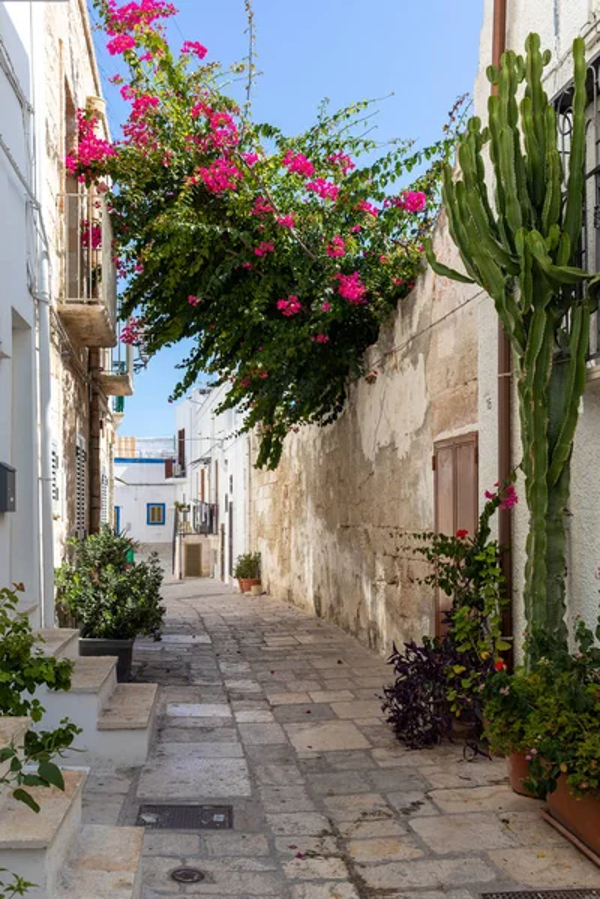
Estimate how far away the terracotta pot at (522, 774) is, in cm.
433.6
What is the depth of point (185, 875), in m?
3.406
